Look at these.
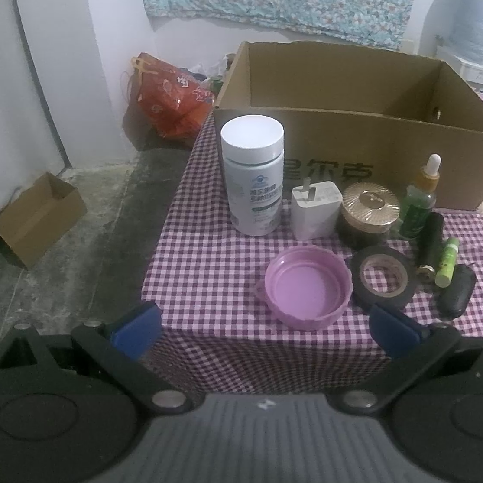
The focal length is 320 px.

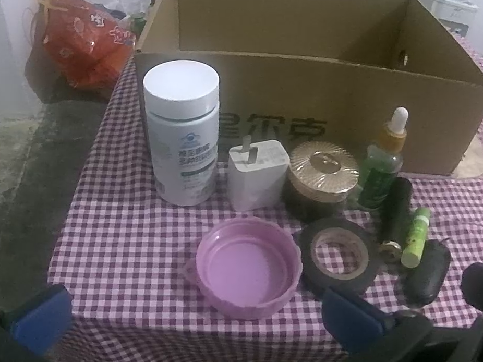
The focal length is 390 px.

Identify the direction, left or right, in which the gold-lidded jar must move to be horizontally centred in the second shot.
left
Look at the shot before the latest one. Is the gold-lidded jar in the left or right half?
right
